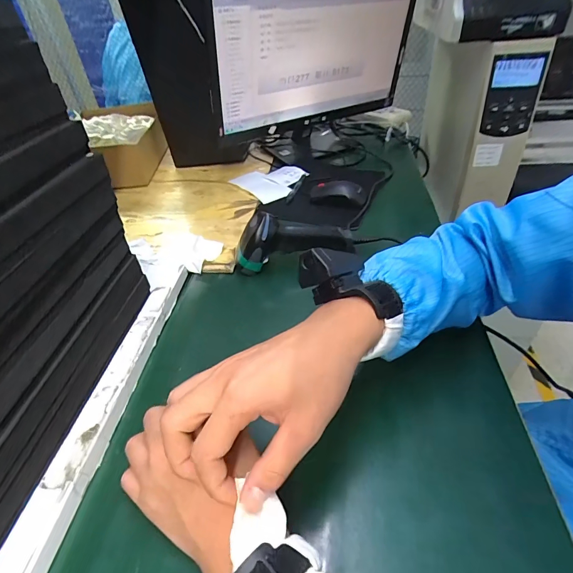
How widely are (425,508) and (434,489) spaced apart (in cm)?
1.8

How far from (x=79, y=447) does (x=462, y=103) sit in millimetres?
858

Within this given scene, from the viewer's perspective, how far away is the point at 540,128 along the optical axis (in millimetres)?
681

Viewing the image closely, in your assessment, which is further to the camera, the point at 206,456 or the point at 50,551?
the point at 50,551

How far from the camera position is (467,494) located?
29.3cm

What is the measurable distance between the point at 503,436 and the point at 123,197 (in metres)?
0.768

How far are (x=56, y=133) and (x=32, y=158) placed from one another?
0.041m

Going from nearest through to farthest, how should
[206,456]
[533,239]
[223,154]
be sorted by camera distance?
1. [206,456]
2. [533,239]
3. [223,154]

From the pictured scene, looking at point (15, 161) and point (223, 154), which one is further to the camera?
point (223, 154)

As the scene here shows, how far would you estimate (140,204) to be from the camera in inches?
29.34

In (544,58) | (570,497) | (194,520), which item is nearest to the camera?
(194,520)

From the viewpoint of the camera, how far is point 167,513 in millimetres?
261

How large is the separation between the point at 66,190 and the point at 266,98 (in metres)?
0.570

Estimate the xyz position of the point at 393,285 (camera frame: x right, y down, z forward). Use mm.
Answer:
(93, -1, 315)

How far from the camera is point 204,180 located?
0.816 m

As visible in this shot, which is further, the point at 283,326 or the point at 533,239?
the point at 283,326

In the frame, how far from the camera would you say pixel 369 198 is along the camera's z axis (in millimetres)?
679

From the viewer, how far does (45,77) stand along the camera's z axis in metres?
0.329

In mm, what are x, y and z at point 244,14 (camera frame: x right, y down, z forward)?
(-78, -503, 668)

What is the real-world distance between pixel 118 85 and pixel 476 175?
1.550 metres

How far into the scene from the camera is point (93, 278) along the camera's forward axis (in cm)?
37.1

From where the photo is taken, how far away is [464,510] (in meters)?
0.285

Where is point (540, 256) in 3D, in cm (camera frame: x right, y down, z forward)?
(21.8, -2.6, 31.0)
